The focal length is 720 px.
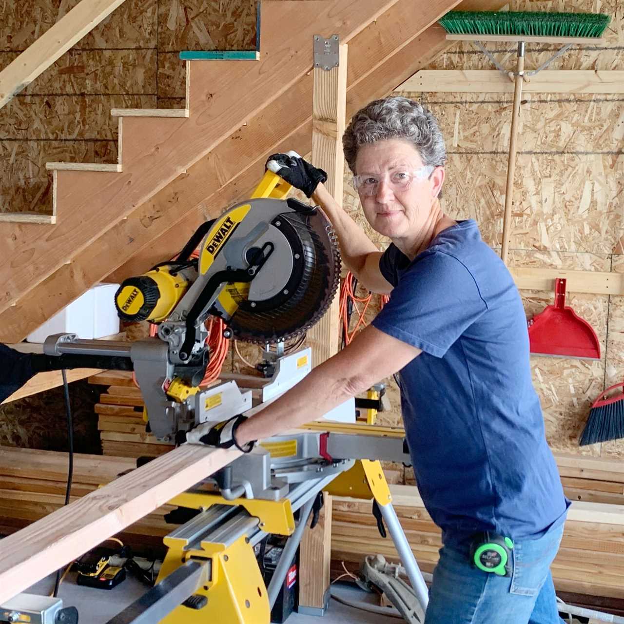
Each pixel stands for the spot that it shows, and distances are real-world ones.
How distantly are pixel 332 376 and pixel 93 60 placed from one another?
148 inches

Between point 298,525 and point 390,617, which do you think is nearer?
point 298,525

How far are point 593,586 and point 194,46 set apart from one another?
3684 millimetres

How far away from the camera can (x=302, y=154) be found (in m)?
4.32

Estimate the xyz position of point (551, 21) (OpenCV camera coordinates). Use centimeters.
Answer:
(122, -148, 369)

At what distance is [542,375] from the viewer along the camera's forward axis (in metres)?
4.25

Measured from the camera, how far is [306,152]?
14.1ft

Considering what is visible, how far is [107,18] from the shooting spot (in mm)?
4531

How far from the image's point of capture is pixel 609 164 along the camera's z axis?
4.03 m

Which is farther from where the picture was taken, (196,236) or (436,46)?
(436,46)

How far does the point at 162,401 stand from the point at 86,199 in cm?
145

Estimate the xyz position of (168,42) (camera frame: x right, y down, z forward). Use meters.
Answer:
(-0.88, -1.65, 4.44)

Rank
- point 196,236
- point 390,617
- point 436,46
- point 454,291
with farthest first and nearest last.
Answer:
point 436,46 → point 390,617 → point 196,236 → point 454,291

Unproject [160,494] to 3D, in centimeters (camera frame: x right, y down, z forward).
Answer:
(-31, 37, 149)

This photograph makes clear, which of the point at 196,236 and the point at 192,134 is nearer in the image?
the point at 196,236

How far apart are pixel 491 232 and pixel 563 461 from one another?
52.7 inches

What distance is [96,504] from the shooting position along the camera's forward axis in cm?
138

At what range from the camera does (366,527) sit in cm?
360

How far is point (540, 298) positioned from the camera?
13.7 ft

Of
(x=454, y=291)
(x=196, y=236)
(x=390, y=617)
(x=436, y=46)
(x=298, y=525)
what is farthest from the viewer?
(x=436, y=46)

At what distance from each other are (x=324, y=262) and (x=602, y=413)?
2802mm

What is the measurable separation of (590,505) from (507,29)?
2421mm

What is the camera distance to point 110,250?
3.70m
